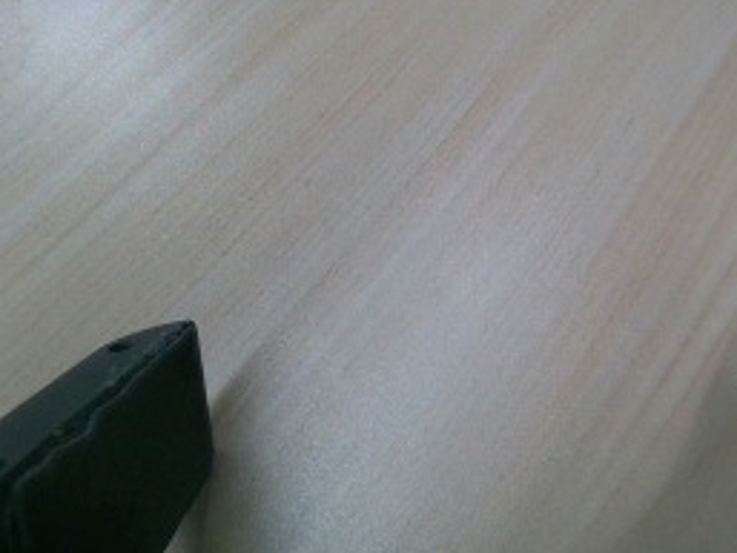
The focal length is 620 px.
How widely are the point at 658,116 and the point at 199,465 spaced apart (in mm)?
109

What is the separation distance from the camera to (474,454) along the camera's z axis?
0.10m

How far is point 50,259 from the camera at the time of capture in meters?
0.12

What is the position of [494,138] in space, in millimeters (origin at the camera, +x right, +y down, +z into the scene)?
(26, -28, 126)

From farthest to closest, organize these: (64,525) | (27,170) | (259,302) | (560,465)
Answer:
(27,170), (259,302), (560,465), (64,525)

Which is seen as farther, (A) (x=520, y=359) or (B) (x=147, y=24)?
(B) (x=147, y=24)

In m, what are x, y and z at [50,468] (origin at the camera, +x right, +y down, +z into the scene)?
(-0.030, 0.019, 0.063)

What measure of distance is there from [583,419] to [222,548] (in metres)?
0.06

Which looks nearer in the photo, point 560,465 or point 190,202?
point 560,465

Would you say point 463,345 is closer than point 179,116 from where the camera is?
Yes

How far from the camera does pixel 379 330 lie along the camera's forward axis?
0.11m

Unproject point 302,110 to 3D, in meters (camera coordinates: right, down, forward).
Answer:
(-0.013, -0.035, 0.135)

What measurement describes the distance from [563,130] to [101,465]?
10.1cm

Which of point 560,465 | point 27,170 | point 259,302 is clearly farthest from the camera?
point 27,170

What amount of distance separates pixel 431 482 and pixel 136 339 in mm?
47

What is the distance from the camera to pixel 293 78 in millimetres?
139

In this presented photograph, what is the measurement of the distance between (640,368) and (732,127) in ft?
0.19

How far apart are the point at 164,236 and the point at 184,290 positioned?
13mm

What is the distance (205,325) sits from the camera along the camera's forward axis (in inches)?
4.45

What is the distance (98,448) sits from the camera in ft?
0.23

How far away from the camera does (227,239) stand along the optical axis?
12.1cm

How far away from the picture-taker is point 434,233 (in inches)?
4.60

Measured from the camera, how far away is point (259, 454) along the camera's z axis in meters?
0.10
